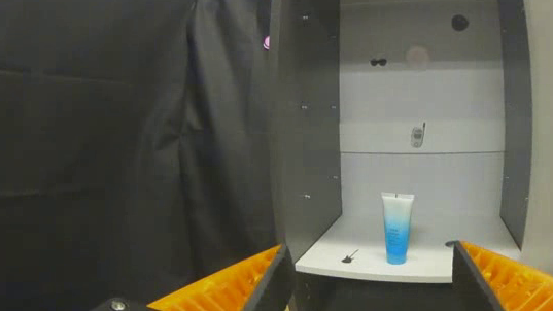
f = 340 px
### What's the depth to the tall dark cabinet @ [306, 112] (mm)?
545 millimetres

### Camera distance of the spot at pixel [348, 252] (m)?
0.538 metres

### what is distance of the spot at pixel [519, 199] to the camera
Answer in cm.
43.7 centimetres

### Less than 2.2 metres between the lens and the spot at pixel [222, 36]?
yes

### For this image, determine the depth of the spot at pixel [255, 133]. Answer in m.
1.135 metres

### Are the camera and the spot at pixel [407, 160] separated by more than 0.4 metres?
yes

